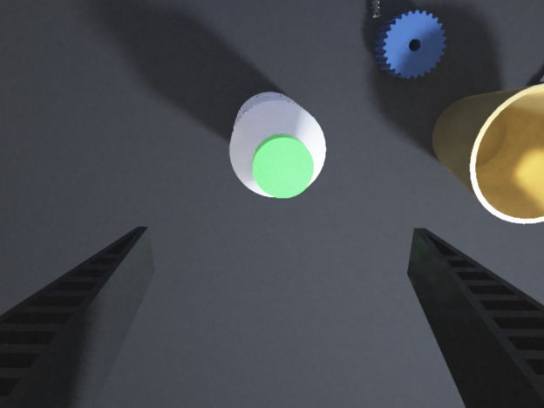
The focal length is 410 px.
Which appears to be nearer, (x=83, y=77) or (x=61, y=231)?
(x=83, y=77)

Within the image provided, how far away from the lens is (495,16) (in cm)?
31.3

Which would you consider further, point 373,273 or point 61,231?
point 373,273

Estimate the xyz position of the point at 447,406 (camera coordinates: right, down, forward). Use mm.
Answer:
(184, 213, 433)

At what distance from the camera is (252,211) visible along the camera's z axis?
1.157 feet

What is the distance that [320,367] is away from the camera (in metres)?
0.408

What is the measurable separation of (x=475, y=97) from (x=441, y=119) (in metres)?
0.030

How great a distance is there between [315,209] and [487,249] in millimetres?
165

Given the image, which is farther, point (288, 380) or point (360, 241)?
point (288, 380)

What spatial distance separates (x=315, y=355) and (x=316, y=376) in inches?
0.99

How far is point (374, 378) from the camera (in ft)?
1.366

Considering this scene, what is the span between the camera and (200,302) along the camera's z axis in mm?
378

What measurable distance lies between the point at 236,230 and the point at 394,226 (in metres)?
0.139

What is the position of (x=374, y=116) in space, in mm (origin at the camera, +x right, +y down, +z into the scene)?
(83, -71, 332)

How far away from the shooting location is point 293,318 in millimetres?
389

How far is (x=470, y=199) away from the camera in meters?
0.360

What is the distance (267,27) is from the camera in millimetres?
307
